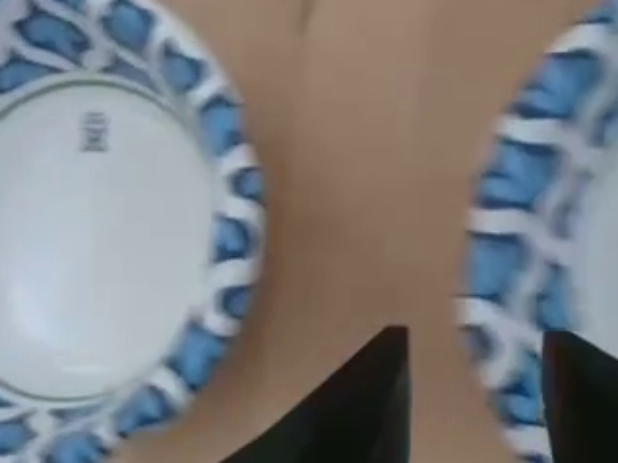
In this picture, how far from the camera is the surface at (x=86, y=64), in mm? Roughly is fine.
271
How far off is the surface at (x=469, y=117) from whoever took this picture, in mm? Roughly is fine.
226
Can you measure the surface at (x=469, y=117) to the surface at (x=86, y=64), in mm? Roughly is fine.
156
